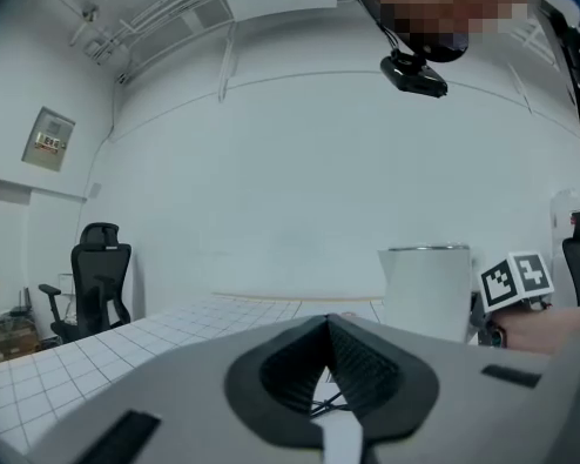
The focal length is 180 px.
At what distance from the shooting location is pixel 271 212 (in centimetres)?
91.1

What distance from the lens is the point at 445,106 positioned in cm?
69.4

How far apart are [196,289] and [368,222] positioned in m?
1.030

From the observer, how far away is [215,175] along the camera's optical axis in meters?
1.013

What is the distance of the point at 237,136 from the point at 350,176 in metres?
0.710

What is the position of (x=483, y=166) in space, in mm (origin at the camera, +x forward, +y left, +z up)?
(624, -1104, 396)

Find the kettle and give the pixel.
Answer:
[426,290]

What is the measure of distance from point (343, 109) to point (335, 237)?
73.1 cm

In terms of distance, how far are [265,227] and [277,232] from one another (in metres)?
0.068

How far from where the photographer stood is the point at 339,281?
0.806m

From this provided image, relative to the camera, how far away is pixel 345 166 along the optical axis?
83.1 cm

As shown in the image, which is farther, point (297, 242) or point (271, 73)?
point (271, 73)

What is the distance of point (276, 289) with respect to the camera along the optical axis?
2.896 feet

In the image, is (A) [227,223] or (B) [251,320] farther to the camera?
(A) [227,223]

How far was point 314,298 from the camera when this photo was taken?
81.8 cm

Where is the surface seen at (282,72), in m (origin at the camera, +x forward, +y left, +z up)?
(0.972, 0.097, 1.080)

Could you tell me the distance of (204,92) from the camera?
1.121 m

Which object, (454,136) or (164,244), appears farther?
(164,244)
